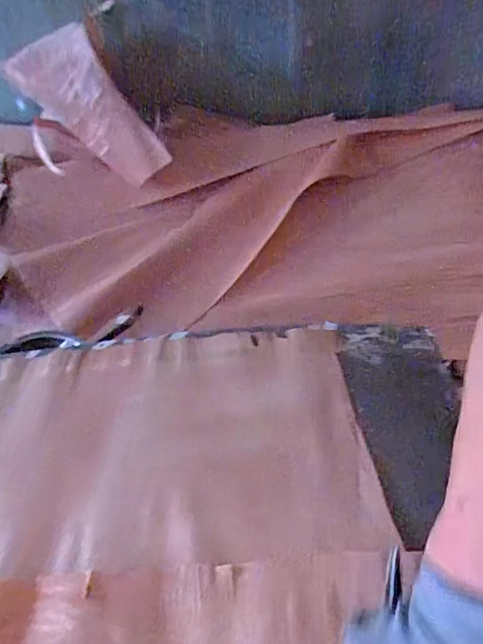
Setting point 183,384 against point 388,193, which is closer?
point 183,384

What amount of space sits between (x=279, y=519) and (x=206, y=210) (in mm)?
1030

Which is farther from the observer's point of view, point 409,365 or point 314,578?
point 409,365

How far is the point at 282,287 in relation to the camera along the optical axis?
1.214 metres

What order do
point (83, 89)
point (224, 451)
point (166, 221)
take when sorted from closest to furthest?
point (224, 451) → point (83, 89) → point (166, 221)

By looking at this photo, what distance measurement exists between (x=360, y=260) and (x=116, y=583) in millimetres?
1004

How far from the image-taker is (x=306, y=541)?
361 mm

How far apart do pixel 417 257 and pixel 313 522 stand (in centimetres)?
100.1

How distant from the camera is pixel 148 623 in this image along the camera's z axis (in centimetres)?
31.5

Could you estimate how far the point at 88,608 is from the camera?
320 millimetres

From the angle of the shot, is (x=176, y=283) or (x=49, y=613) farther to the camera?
(x=176, y=283)

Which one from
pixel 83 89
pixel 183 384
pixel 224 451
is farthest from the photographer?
pixel 83 89

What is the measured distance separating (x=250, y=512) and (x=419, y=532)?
0.135 meters

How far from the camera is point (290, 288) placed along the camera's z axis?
1.219m

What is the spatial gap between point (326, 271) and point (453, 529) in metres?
0.996

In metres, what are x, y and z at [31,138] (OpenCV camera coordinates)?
(-0.545, -0.478, 1.218)

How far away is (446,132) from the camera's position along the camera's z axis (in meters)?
1.240

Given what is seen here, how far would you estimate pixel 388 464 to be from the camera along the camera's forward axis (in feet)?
1.348

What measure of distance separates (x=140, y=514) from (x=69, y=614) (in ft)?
0.265

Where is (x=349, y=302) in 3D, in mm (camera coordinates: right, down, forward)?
(292, -52, 1262)

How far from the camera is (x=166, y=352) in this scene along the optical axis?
49.3 centimetres

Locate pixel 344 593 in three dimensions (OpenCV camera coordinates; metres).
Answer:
(0.075, 0.197, 0.333)

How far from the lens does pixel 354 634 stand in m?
0.272
